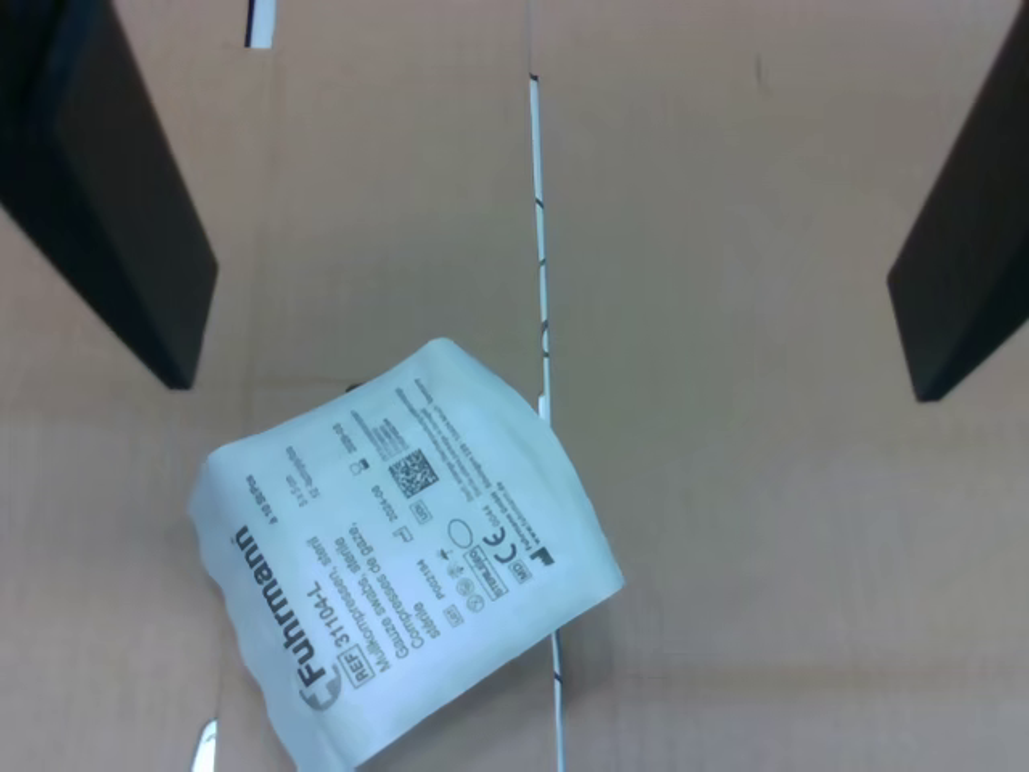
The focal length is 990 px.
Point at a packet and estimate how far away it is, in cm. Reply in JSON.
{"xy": [401, 563], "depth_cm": 20.9}
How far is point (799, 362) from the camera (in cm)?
27.4
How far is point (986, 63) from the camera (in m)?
0.333
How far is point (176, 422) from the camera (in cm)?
24.4
